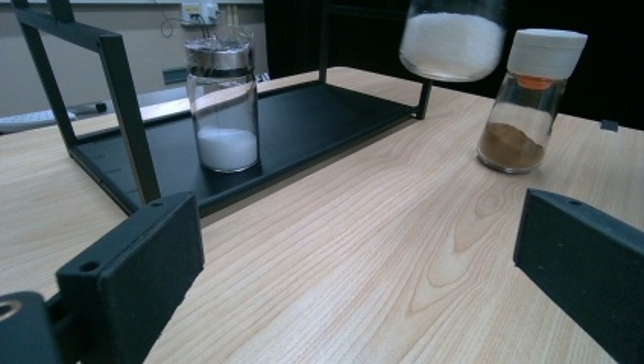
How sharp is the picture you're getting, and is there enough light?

The scene is lit well enough to make out the objects, but the image is somewhat soft and low in detail.

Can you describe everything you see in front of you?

A light wooden table holds a black rack with a clear glass container of white powder standing on it. To the right is a glass jar of brown powder with a white top, and near the top of the view another glass container of white contents appears to be held above the table. Two dark gripper jaws reach in from the lower left and lower right, with a pale wall and a black backdrop behind.

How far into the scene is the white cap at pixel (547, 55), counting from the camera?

~32.8cm

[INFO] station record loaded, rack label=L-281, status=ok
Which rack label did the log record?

The log recorded the rack label L-281.

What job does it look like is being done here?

It looks like seasoning-style jars are being moved to or from a black rack, though the photo alone doesn't confirm which.

